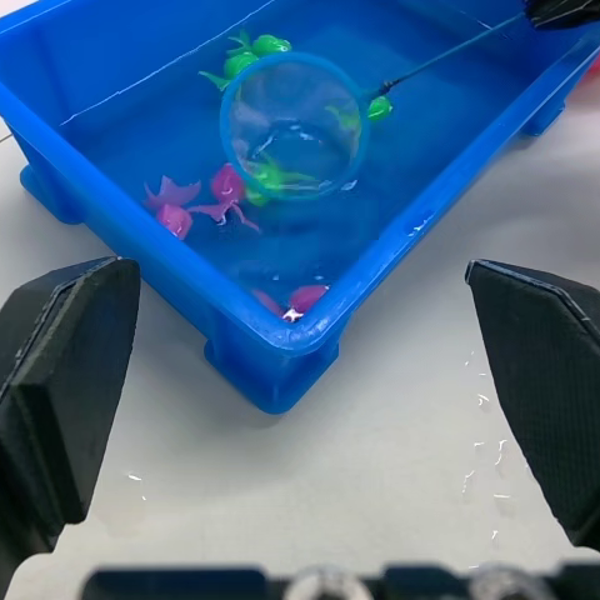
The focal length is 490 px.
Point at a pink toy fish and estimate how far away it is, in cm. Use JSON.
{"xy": [174, 218], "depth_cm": 24.0}
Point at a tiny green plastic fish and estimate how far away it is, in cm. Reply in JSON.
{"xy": [266, 44], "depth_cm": 28.6}
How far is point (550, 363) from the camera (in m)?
0.073
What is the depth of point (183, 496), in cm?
20.1
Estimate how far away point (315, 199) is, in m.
0.248
